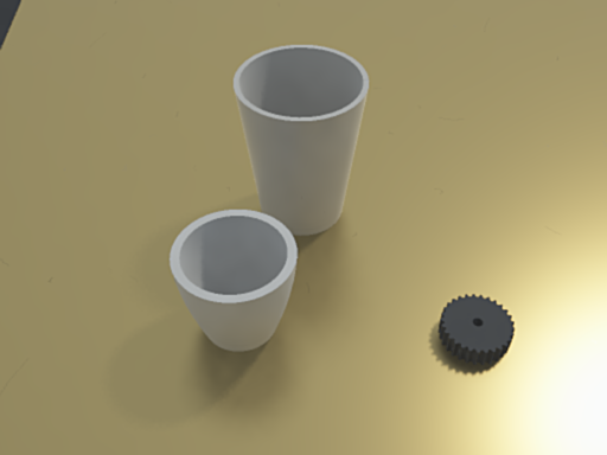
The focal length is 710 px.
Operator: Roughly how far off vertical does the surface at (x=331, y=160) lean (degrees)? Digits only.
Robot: 7
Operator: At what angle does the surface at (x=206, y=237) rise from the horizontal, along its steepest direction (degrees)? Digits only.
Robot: 84
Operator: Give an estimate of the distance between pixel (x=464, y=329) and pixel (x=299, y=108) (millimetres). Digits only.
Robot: 169
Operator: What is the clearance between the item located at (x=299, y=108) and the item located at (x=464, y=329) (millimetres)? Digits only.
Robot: 92
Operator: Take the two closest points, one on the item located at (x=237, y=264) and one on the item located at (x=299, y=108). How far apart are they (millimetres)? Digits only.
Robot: 34
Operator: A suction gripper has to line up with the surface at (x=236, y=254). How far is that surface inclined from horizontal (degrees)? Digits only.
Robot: 78
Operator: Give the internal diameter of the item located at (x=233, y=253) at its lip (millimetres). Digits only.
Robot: 54
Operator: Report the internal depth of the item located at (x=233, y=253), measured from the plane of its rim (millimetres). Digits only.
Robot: 53
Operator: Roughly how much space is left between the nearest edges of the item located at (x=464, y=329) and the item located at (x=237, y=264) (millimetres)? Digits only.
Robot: 83
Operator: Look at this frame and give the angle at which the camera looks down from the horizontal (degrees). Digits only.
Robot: 45
